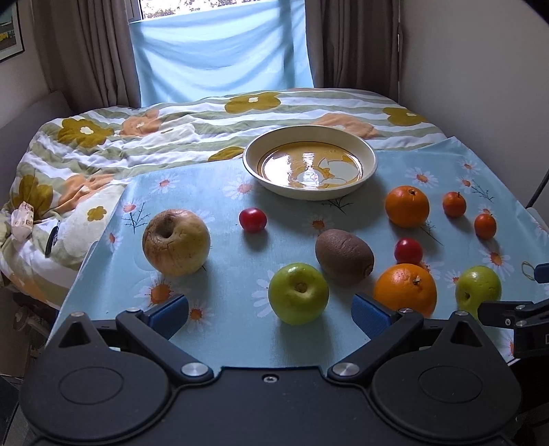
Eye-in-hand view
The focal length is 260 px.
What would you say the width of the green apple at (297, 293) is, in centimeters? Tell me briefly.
Just about 5.0 centimeters.
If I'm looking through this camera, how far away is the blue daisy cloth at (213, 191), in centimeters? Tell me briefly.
The camera is 36.7 centimeters from the blue daisy cloth at (213, 191).
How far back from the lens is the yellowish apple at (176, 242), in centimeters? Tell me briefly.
It's about 22.8 centimeters away.
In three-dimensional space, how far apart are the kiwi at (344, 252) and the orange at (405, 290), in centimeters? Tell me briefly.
Around 6.9 centimeters.
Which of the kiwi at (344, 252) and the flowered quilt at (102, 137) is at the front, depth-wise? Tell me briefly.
The kiwi is the nearer one.
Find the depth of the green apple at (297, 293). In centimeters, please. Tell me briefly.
I'd say 19.6 centimeters.
